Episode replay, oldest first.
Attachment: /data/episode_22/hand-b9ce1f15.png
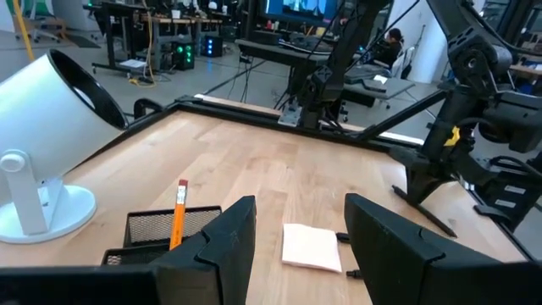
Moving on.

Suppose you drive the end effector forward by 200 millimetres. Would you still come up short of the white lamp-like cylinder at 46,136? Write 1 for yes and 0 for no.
0

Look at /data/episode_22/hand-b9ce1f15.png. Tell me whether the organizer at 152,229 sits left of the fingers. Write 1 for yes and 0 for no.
1

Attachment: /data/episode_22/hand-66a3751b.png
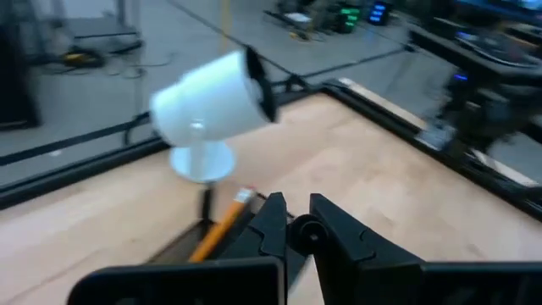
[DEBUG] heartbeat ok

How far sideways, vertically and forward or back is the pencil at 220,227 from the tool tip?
left by 57 millimetres, then down by 88 millimetres, then forward by 111 millimetres

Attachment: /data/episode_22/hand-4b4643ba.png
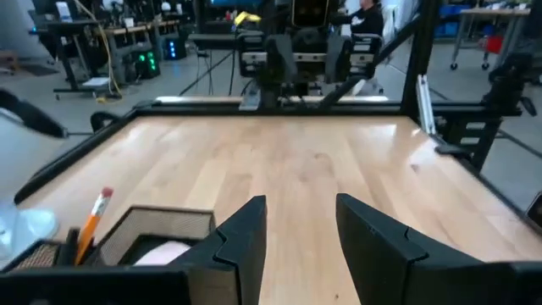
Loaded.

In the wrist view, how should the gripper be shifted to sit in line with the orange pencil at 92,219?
left by 138 millimetres, then down by 53 millimetres

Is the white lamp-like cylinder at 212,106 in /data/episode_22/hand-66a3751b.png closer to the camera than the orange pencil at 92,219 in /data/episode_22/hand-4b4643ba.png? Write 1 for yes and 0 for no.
0

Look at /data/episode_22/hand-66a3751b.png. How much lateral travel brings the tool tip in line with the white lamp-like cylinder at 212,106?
left by 86 millimetres

